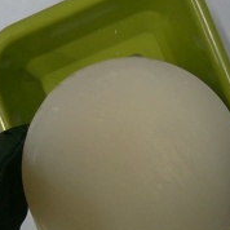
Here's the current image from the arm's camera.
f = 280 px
Prompt: Figure out the depth difference between the spot at pixel <173, 40> and the closer cream-white ball at <133, 166>
Report lengths in cm. A rough figure will do. Answer in a sentence.
Response: Measured from the camera, the spot at pixel <173, 40> sits behind the cream-white ball at <133, 166> by 6 centimetres.

Prompt: Depth of the green rectangular tray at <13, 63> from the viewer (cm)? A rough figure will do. Answer in a sentence.
Response: From the look of it, the green rectangular tray at <13, 63> is 12 centimetres from the camera.

Prompt: Need depth of the spot at pixel <229, 176> from the camera. Report lengths in cm. A rough figure will do. Answer in a sentence.
Response: The spot at pixel <229, 176> lies at roughly 8 centimetres from the camera.

